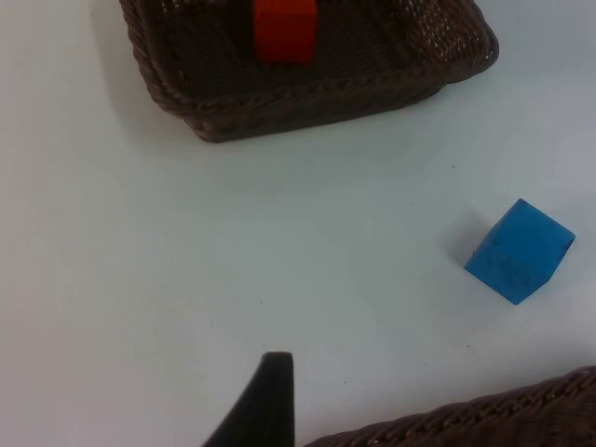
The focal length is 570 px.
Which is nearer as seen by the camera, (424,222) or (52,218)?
(52,218)

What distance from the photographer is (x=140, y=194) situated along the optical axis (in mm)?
447

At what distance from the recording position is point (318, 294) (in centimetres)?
42.6

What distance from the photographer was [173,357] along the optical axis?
1.276 ft

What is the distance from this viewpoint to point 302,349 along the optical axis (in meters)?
0.404

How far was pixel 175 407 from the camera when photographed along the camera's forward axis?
373 mm

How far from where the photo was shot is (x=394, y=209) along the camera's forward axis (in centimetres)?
47.2

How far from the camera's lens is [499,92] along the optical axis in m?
0.557

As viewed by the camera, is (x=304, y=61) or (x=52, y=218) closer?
(x=52, y=218)

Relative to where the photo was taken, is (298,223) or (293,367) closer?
(293,367)

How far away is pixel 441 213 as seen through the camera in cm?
47.7

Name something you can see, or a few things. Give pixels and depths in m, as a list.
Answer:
- red cube (284, 29): 0.476 m
- blue cube (518, 251): 0.412 m

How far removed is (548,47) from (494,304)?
1.021ft

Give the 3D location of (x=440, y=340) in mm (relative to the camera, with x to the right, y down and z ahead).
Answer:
(101, 78, 421)

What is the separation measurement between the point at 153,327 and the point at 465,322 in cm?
22.8

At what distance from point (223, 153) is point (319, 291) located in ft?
0.477

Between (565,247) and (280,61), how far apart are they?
0.920 feet

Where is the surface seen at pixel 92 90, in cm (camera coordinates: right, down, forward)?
(-17.8, -12.2, 49.0)
